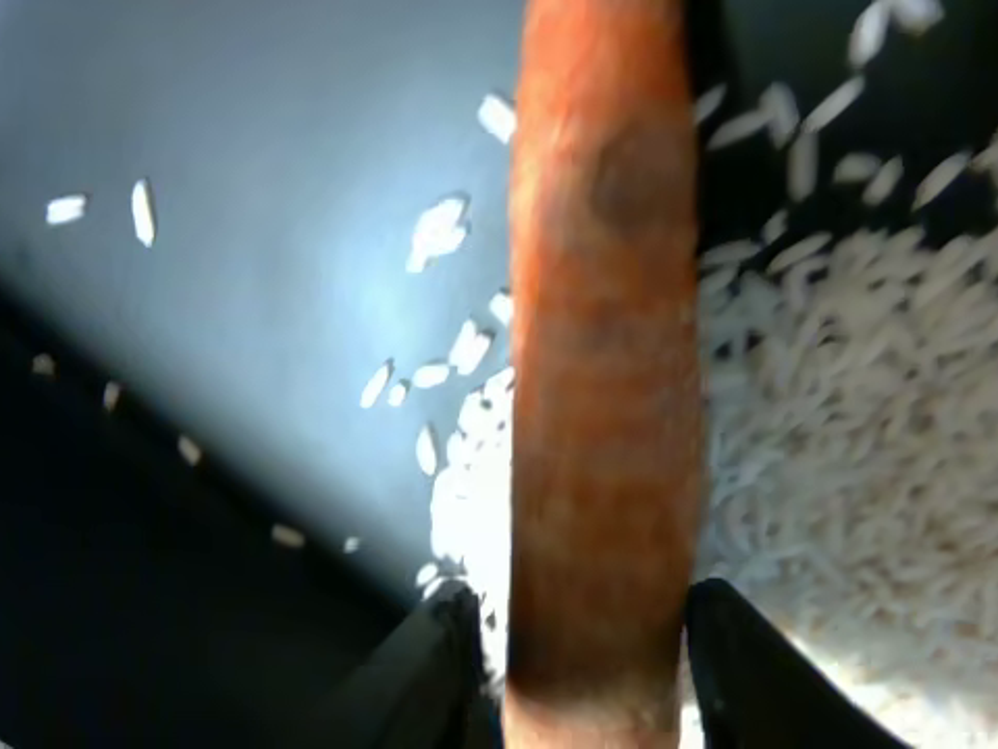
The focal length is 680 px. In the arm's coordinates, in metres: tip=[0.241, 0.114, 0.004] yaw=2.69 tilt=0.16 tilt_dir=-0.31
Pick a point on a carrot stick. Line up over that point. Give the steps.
Carrot stick: at (603, 375)
Where the gripper would land: (568, 614)
Gap right in the picture ≈ 0.004 m
Gap up in the picture ≈ 0.040 m
Picture right, in the arm's axes = (cos(yaw), sin(yaw)) = (cos(2.69), sin(2.69)) = (-0.900, 0.436)
Picture up, in the arm's axes = (-sin(yaw), cos(yaw)) = (-0.436, -0.900)
Move = gap right * picture right + gap up * picture up = 0.004 * (-0.900, 0.436) + 0.040 * (-0.436, -0.900) = (-0.021, -0.034) m
New position = tip + move = (0.241, 0.114) + (-0.021, -0.034) = (0.220, 0.080) m
Length of the move = sqrt((-0.021)^2 + (-0.034)^2) = 0.040 m
Already lined up (within 0.02 m)? 0.040 >= 0.02, so no
